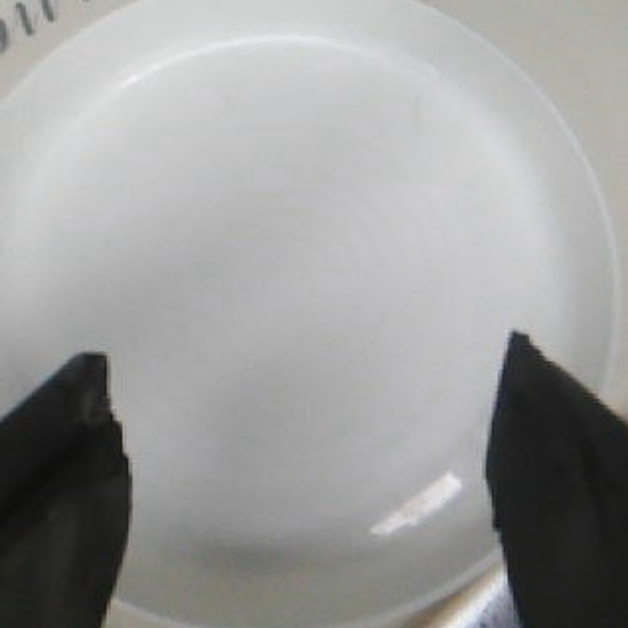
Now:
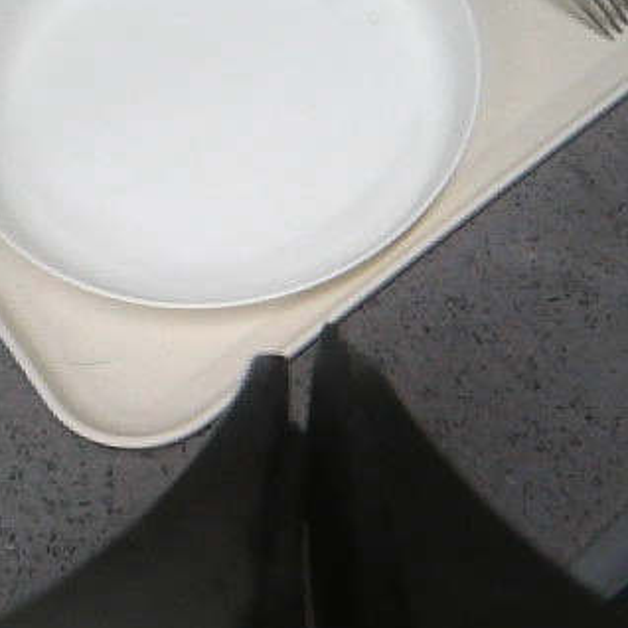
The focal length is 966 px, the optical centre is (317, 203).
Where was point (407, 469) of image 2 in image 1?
on the gripper
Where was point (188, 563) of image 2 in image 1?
on the gripper
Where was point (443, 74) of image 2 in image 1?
[562, 276]
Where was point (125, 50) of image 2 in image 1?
[153, 221]
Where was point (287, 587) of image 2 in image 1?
on the gripper
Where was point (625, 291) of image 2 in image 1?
out of view
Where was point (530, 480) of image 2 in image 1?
out of view
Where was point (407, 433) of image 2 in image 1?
on the gripper
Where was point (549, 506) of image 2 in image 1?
out of view
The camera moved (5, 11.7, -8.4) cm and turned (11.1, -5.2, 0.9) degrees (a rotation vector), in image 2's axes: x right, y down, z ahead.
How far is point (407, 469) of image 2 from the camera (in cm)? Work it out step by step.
Match in image 1: it moves with the camera, so can't triangulate
Estimated depth ≈ 9.0 cm
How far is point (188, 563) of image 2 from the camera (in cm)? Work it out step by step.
Match in image 1: it moves with the camera, so can't triangulate
Estimated depth ≈ 7.3 cm
